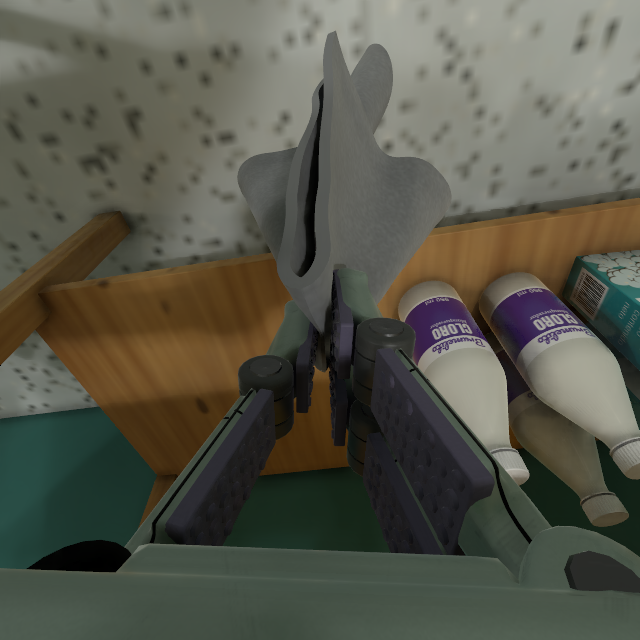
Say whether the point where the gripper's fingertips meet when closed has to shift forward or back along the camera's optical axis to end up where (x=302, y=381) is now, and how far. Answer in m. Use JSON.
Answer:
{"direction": "back", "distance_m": 0.030}

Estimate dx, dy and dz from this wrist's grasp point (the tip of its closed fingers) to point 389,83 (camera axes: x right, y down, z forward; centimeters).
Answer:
(4.9, -17.7, 12.2)

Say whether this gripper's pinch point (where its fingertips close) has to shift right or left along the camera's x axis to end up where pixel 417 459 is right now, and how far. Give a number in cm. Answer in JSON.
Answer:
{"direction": "right", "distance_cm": 1.7}

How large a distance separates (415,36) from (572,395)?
21.04 inches

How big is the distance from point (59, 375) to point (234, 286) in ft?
2.522

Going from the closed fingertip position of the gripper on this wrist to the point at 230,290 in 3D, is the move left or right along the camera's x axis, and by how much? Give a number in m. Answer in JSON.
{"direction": "left", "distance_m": 0.120}

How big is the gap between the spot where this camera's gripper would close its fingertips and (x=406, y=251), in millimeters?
90

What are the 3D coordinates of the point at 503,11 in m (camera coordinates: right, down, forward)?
(0.264, -0.444, 0.504)

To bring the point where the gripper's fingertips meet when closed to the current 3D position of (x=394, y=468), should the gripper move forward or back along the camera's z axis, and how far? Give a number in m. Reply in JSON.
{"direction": "back", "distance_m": 0.048}

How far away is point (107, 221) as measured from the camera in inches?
24.48

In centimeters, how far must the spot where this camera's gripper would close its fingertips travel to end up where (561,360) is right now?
31.6

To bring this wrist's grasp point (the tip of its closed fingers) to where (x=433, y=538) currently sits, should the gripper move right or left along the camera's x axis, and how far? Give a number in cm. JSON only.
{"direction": "right", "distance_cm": 2.0}

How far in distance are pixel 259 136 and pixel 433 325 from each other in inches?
17.35

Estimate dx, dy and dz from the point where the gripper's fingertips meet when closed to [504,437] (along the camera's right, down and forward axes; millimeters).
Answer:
(158, 95, 173)

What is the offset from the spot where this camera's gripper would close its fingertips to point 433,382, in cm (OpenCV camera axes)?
(11.3, 5.6, 22.4)

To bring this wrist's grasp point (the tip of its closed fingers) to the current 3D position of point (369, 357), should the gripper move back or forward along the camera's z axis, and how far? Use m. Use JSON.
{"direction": "back", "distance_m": 0.045}

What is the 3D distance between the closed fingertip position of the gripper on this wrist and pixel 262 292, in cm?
34.7

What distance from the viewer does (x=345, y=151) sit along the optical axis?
17.0cm

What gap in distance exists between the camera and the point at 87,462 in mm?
862

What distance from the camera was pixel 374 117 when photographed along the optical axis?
23.3 cm
